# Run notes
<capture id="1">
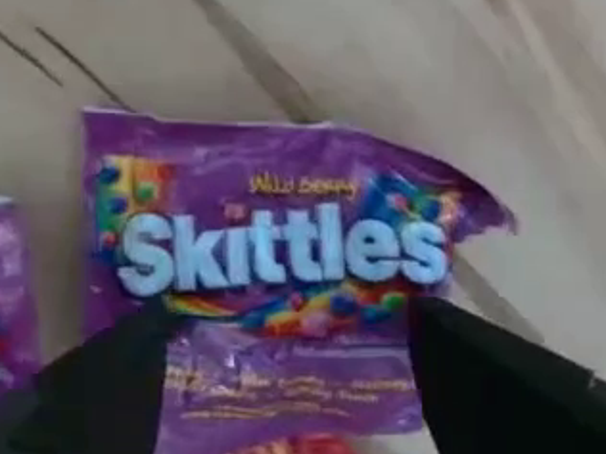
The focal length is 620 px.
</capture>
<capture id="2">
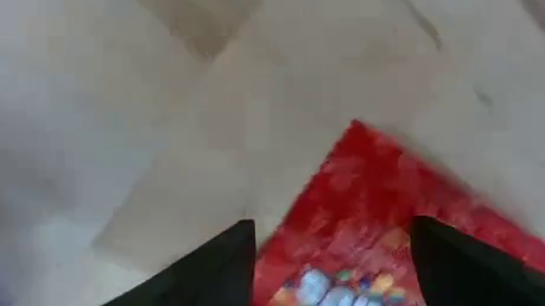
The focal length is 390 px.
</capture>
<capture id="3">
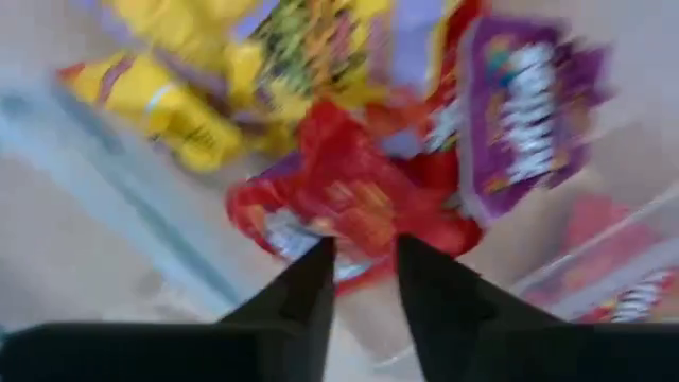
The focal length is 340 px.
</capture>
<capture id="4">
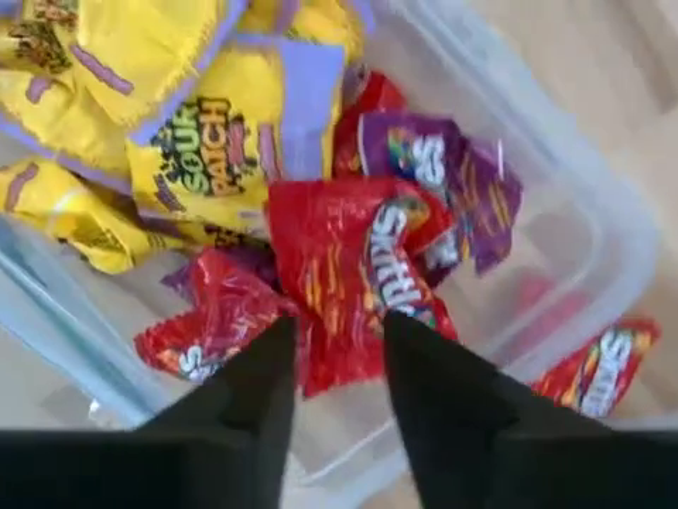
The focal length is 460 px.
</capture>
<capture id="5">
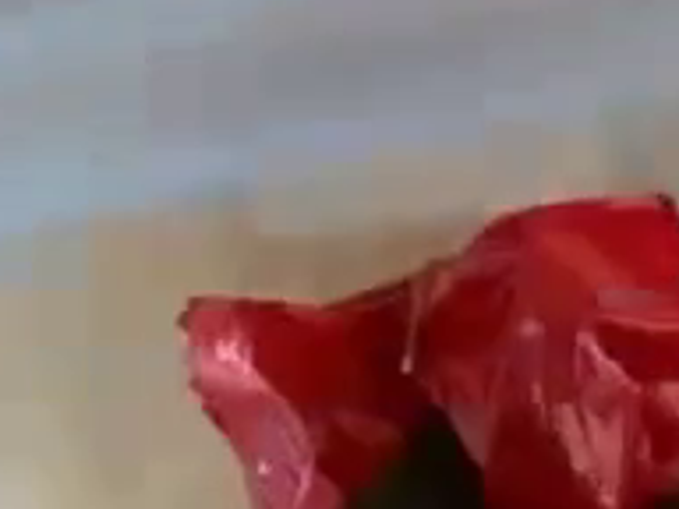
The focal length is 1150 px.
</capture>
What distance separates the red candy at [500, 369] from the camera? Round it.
Approximately 9 cm.
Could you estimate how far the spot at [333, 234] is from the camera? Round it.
Approximately 13 cm.
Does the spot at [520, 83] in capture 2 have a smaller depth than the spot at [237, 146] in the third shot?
Yes.
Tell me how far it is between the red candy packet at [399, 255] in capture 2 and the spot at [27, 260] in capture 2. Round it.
Approximately 11 cm.
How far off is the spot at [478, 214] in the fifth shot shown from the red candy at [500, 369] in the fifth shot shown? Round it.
Approximately 4 cm.
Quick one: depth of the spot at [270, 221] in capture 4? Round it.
Approximately 16 cm.
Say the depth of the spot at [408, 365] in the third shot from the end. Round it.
Approximately 23 cm.
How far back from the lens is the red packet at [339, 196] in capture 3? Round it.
Approximately 13 cm.
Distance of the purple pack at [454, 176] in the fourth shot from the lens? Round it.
Approximately 16 cm.
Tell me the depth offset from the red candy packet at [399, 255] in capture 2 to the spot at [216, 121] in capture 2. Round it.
Approximately -2 cm.
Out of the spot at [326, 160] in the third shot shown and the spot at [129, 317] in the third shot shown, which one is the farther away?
The spot at [129, 317] in the third shot shown.
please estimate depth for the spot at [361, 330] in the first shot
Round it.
Approximately 11 cm.
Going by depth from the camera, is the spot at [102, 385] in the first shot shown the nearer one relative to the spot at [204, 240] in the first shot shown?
Yes.
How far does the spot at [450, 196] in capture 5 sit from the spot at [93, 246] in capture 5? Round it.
Approximately 4 cm.
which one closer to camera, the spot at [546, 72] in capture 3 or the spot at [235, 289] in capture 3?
The spot at [546, 72] in capture 3.
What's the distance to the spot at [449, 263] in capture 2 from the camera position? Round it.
Approximately 8 cm.
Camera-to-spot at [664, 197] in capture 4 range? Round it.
Approximately 20 cm.
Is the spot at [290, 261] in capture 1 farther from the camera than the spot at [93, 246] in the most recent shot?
No.
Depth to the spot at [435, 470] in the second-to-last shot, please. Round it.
Approximately 8 cm.
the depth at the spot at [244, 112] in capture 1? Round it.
Approximately 11 cm.
